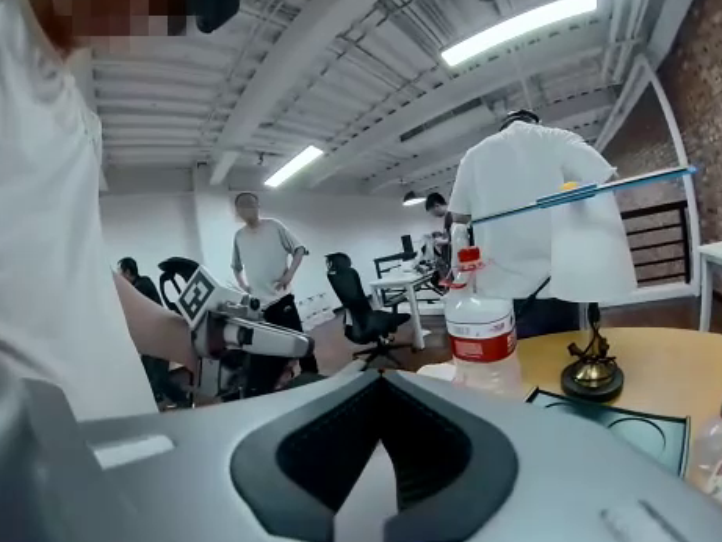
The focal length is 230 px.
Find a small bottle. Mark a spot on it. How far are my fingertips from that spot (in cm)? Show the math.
Where the fingertips would meet: pixel (371, 369), depth ≈ 10.7 cm
Small bottle: pixel (480, 321), depth ≈ 29.6 cm
Ahead = object depth - fingertip depth = 29.6 - 10.7 = 18.9 cm
Right of the fingertips ≈ 13.3 cm
Down from the fingertips ≈ 3.1 cm
Straight-line distance = √(ahead² + right² + down²) = √(18.9² + 13.3² + 3.1²) = 23.3 cm
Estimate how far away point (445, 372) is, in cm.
44.4
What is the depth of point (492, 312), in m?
0.29
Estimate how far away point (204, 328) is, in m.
0.22
